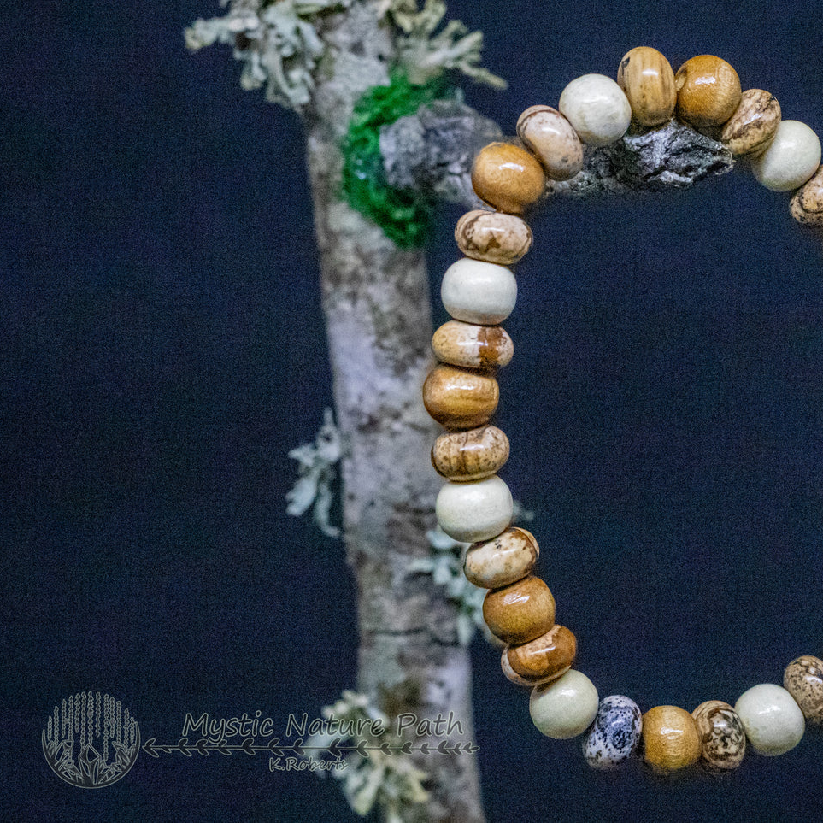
i need the depth for the glossy stone bead located at (613, 733)
1. 6.7 in 2. 9.9 in
1. 6.7 in
depth of the white bead located at (596, 108)
1. 6.5 in 2. 12.1 in 3. 42.6 in 4. 22.7 in
1. 6.5 in
